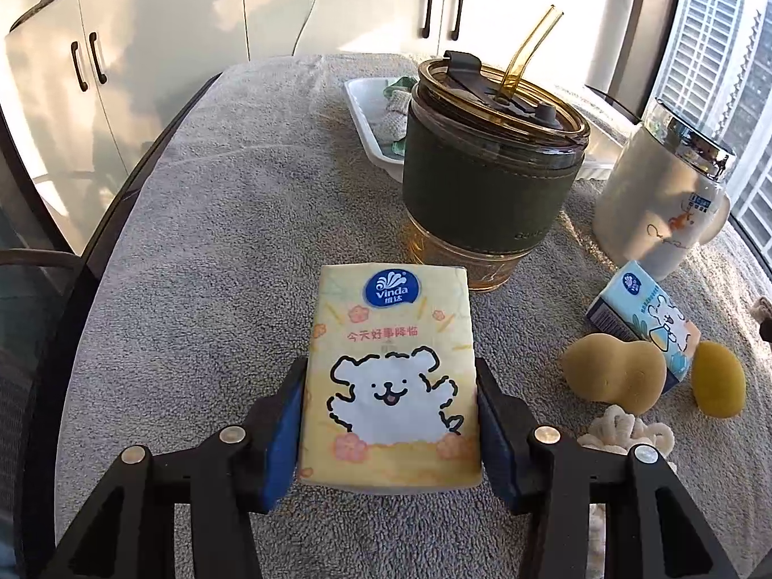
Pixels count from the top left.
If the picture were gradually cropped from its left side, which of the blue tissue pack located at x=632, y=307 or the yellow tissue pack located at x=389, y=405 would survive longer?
the blue tissue pack
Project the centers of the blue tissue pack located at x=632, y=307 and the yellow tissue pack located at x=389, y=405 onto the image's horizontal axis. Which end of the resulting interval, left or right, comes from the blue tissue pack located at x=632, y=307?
right
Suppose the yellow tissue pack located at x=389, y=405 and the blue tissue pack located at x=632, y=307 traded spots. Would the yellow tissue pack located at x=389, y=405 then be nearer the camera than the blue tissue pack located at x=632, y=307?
no
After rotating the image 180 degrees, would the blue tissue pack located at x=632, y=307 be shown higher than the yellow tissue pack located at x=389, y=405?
no
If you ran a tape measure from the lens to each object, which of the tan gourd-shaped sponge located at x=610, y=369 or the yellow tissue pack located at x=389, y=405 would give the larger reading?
the tan gourd-shaped sponge
